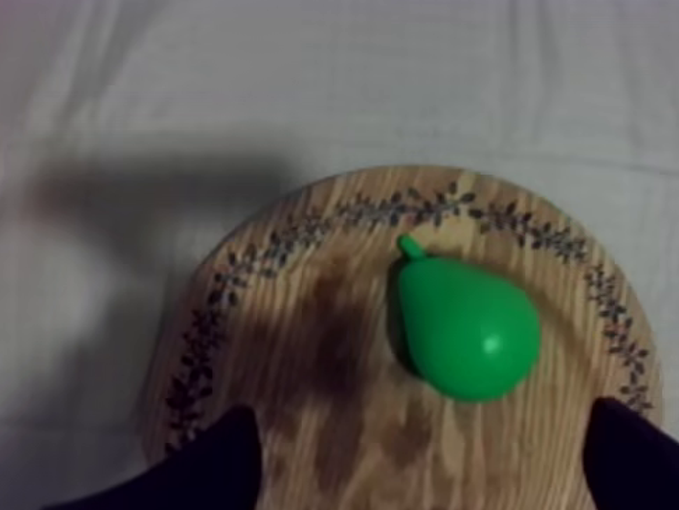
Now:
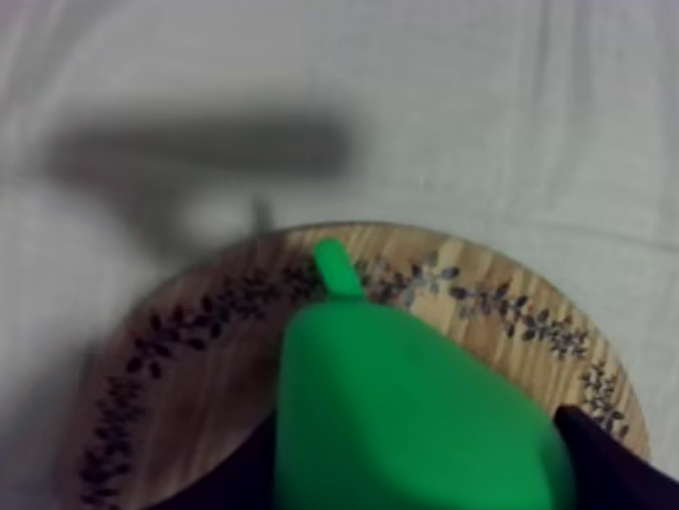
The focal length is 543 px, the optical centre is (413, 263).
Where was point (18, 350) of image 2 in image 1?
[101, 306]
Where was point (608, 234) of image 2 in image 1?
[588, 160]
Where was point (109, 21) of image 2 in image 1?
[157, 27]
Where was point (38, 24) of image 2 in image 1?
[93, 34]
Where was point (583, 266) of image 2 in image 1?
[571, 187]
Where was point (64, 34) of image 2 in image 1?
[118, 40]
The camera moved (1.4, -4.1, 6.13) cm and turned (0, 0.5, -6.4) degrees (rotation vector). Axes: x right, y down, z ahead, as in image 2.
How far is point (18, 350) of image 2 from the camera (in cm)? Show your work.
Match in image 1: (101, 306)
Lens distortion: too large to triangulate
Depth by eye ≈ 22.6 cm
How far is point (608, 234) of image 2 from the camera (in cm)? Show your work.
Match in image 1: (588, 160)
Lens distortion: too large to triangulate
Depth by eye ≈ 29.5 cm
